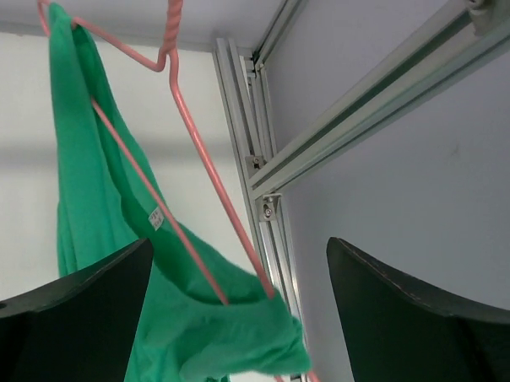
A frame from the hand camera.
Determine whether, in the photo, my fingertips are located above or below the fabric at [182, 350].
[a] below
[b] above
b

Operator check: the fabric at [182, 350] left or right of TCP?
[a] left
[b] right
a

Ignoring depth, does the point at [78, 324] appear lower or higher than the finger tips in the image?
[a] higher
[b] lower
b

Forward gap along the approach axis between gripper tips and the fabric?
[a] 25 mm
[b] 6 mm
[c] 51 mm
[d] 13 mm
a

